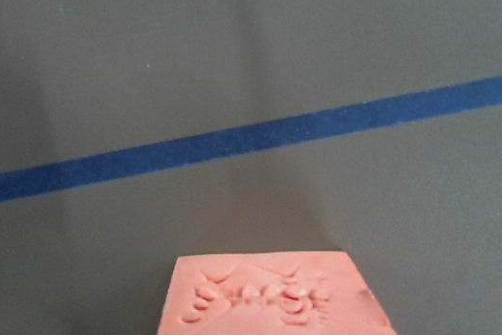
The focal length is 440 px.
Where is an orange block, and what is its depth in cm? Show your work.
Location: (290, 314)
Edge pixels: (163, 314), (384, 314)
Span in the image = 384 − 163 = 221 px
Real span ≈ 6.1 cm
Distance from the camera = focal length × real span / span in the image = 440 × 6.1 / 221 = 12.1 cm
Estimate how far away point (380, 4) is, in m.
0.15
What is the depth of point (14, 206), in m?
0.15
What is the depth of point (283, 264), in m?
0.15
